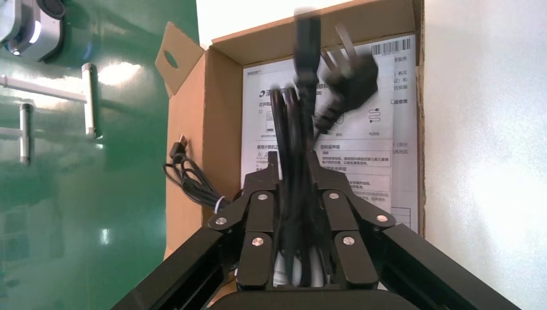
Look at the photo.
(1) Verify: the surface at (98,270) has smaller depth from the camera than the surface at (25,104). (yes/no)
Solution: yes
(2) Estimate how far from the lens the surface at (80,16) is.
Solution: That's 1.92 m.
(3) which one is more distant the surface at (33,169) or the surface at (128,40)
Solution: I'd go with the surface at (33,169).
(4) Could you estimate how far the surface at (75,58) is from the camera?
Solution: Somewhere near 1.92 m.
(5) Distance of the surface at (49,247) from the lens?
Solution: About 1.87 m from the camera.
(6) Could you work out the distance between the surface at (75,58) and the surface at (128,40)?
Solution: About 0.52 m.
